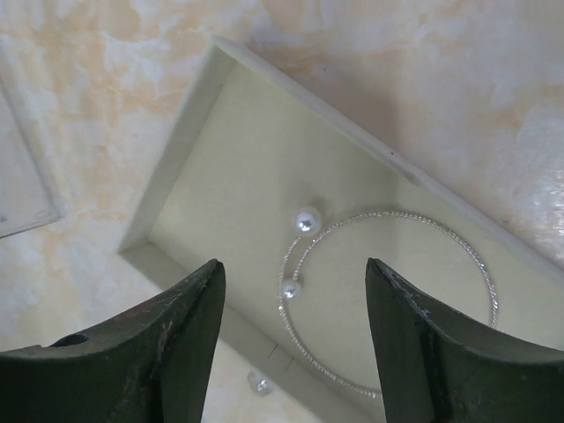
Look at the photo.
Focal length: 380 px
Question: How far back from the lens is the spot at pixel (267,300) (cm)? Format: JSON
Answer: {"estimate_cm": 22.2}

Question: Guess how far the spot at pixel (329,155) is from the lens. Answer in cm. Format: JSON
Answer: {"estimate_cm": 18.8}

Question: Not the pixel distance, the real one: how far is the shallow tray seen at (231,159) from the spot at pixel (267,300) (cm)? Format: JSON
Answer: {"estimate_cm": 8.3}

